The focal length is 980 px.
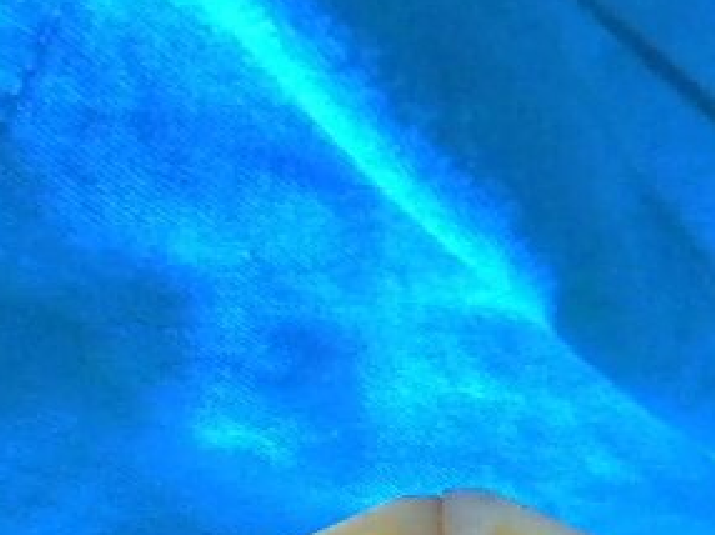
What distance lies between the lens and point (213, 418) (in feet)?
0.370

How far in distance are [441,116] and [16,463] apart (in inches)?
2.38

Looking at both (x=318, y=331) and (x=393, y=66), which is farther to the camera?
(x=318, y=331)

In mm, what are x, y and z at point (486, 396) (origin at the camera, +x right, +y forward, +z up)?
(15, 116, -15)

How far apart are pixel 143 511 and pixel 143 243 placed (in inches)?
1.32

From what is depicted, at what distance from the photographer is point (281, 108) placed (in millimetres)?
96

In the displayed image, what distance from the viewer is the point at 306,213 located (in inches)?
4.01

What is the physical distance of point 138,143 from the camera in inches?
3.79

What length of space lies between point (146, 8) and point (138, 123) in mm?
11

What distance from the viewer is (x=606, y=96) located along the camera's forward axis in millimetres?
102

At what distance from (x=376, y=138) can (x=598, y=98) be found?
0.087 feet

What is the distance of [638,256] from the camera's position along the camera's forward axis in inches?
4.17

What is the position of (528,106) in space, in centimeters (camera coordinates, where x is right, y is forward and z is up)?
(1.7, 9.5, 1.6)

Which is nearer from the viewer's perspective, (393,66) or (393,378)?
(393,66)

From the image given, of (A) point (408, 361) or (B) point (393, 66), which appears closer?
(B) point (393, 66)

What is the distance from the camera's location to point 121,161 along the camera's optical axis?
0.318 feet

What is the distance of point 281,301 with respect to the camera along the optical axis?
107mm

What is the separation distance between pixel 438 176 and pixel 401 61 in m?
0.012

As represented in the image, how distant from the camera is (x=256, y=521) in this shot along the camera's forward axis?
0.391 ft

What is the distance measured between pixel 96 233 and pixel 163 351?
0.051 feet

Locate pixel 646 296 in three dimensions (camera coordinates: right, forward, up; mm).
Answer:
(32, 107, -3)
